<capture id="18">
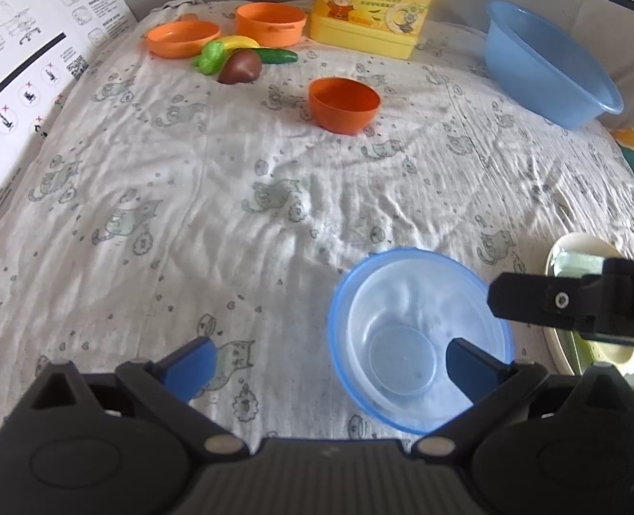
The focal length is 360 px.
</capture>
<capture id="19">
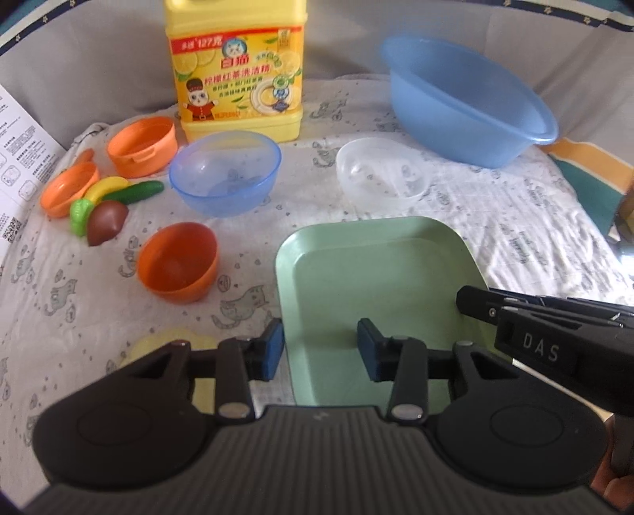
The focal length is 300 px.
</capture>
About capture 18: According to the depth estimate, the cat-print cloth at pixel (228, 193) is 0.256 metres from the camera.
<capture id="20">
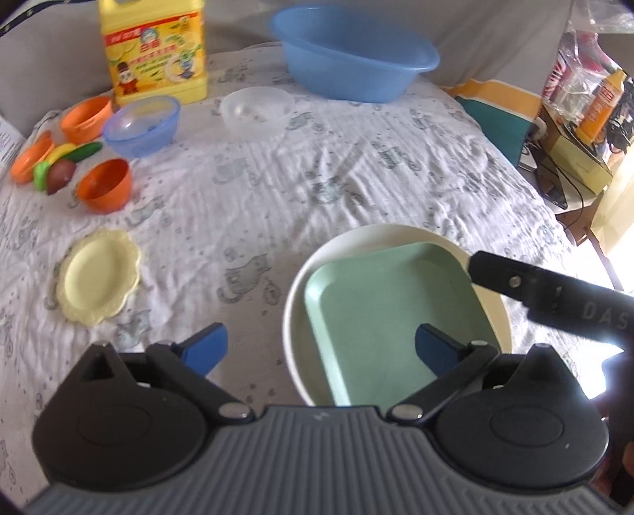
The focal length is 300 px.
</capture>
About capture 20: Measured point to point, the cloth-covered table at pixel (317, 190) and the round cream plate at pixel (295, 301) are 0.131 metres apart.
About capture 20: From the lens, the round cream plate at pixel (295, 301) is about 0.206 metres away.
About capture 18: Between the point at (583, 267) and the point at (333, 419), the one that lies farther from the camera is the point at (583, 267).
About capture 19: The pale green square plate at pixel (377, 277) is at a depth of 0.185 metres.
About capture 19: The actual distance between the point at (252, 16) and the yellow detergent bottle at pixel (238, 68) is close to 0.058 metres.
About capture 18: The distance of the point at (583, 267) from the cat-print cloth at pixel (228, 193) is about 0.313 metres.
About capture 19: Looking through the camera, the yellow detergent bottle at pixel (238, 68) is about 0.248 metres away.
